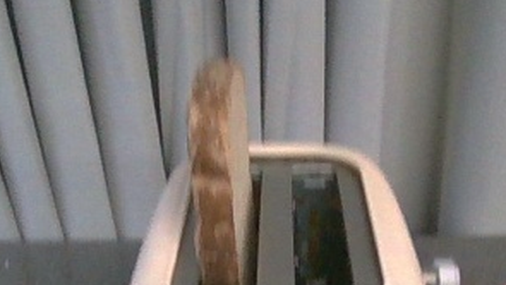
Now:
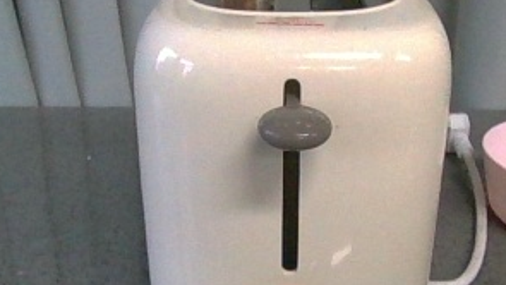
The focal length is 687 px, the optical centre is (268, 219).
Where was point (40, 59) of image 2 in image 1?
[20, 196]
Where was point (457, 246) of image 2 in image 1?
out of view
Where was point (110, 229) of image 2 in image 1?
out of view
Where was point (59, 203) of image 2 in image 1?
out of view
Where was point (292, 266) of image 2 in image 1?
out of view
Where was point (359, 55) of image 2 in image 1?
out of view
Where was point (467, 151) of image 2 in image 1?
out of view
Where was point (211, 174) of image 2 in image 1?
out of view
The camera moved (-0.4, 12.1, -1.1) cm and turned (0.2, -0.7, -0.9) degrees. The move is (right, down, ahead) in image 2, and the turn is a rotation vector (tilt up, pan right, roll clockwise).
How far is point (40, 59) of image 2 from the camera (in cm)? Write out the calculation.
In image 1: (20, 196)
Lens distortion: small
Without the rotation = (20, 196) rotated by (-0.2, 0.7, 0.9) degrees = (30, 195)
Disparity in y = 195 - 59 = 136 px
Pixels from centre = 195 - 219 = -24 px
Depth = (focal length * move down - pixels from centre * move ahead) / disparity = (687 * 12.1 - (-24) * (-1.1)) / 136 = (8312.7 - 26.4) / 136 = 8286.3 / 136 = 60.9 cm
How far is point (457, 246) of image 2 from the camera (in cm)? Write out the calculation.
In image 1: out of view, so can't triangulate
Estimated depth: about 41.6 cm
